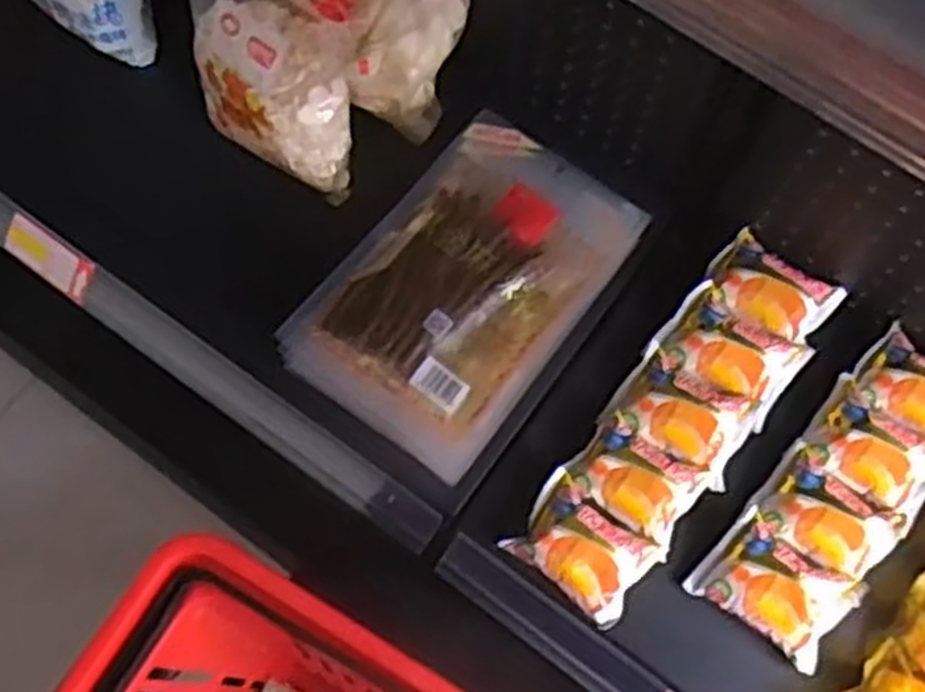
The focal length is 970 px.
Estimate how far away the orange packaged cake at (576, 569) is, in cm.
73.3
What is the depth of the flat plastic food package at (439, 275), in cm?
76.4
